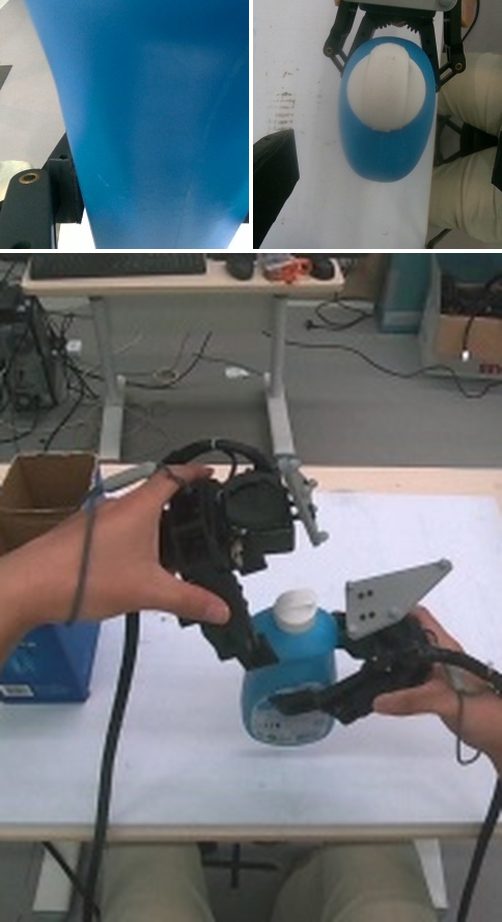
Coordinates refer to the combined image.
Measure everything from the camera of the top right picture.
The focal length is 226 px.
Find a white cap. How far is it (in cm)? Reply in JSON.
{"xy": [389, 88], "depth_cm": 9.8}
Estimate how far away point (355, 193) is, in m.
0.347
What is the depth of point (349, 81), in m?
0.108
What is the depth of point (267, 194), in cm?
7.4
